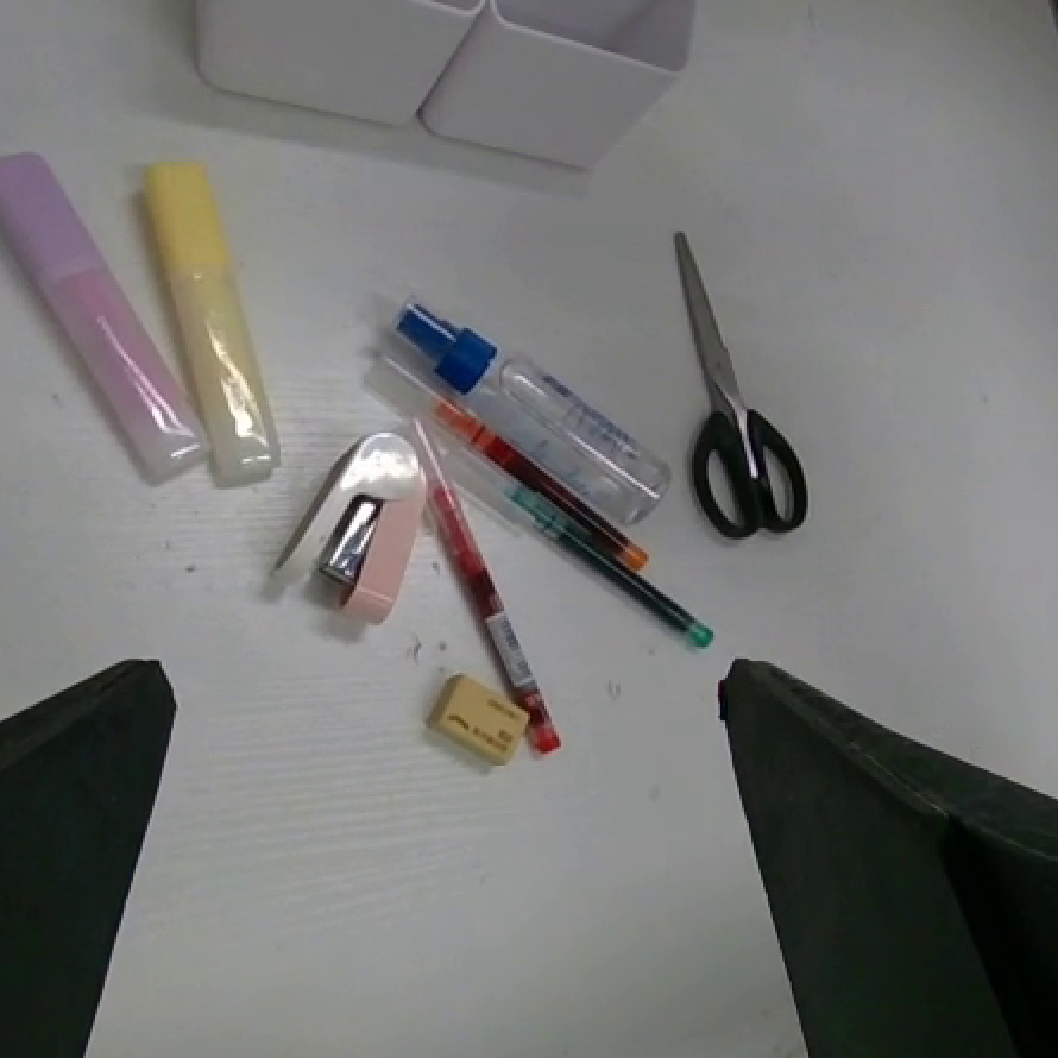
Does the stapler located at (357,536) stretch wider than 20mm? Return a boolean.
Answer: true
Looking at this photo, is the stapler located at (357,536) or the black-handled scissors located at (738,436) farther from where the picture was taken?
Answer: My answer is the black-handled scissors.
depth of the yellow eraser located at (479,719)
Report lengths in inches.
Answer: Close to 13.7in.
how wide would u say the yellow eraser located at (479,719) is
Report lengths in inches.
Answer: Looks like 0.9in.
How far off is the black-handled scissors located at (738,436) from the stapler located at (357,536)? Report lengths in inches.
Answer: Around 8.0in.
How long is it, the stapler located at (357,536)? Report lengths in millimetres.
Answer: Somewhere around 58mm.
